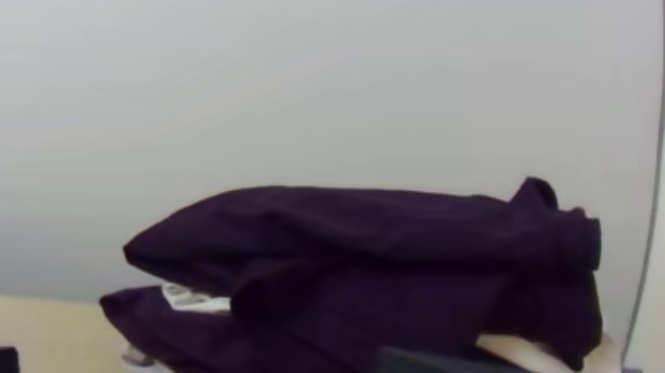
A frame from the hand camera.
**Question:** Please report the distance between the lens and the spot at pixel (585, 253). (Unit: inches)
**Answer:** Roughly 11.3 inches.

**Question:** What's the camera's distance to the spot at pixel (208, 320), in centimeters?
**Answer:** Roughly 35.2 centimeters.

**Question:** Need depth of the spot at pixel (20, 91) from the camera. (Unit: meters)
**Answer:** Roughly 0.608 meters.

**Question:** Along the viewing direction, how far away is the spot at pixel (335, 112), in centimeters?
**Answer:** Roughly 66.3 centimeters.

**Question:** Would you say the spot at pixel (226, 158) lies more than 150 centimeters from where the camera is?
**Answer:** No.

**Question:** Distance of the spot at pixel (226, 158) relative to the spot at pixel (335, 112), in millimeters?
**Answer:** Roughly 136 millimeters.

